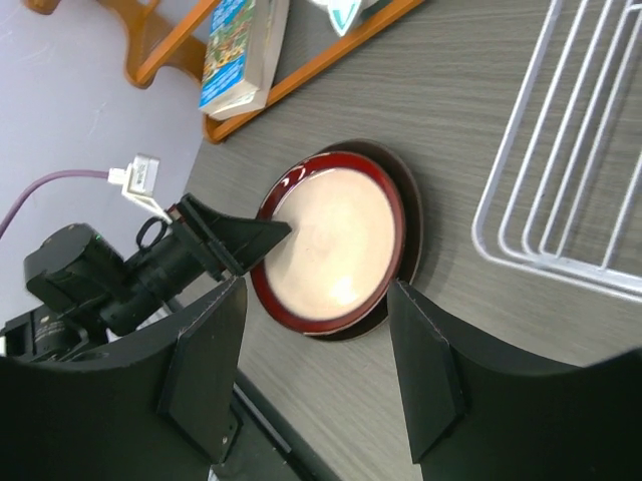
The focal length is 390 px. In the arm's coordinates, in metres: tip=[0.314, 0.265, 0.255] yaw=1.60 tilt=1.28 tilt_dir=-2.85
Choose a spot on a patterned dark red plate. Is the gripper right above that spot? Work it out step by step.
Patterned dark red plate: pixel (326, 276)
Spot straight below the gripper: (510, 329)
Error right in the image: about -0.174 m
Error up in the image: about 0.066 m
Image right, in the arm's axes = (cos(yaw), sin(yaw)) = (cos(1.60), sin(1.60)) = (-0.029, 1.000)
Image up, in the arm's axes = (-sin(yaw), cos(yaw)) = (-1.000, -0.029)
Move = error right * image right + error up * image up = -0.174 * (-0.029, 1.000) + 0.066 * (-1.000, -0.029) = (-0.061, -0.176) m
Target = tip + move = (0.314, 0.265) + (-0.061, -0.176) = (0.253, 0.089) m
Length of the move = sqrt((-0.061)^2 + (-0.176)^2) = 0.186 m
Lined up (within 0.02 m)? 0.186 >= 0.02, so no
